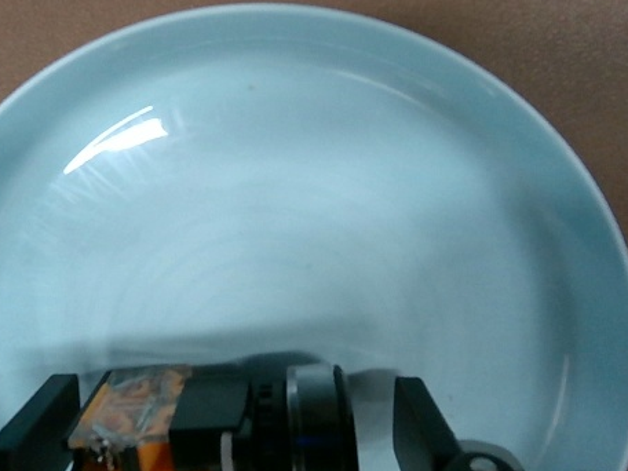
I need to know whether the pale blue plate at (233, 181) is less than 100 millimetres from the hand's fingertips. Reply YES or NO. YES
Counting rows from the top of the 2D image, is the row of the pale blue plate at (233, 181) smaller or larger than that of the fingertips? smaller
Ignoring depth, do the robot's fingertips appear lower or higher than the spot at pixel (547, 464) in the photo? higher
